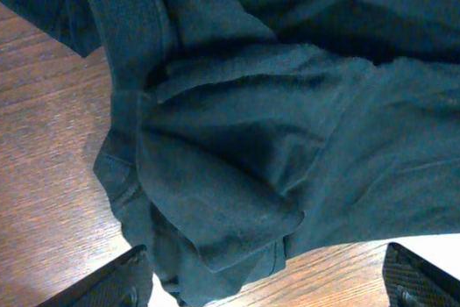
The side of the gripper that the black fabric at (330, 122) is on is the right.
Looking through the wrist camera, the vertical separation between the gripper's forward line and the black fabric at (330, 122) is 2.3 cm up.
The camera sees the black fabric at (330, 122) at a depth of 14.9 cm.
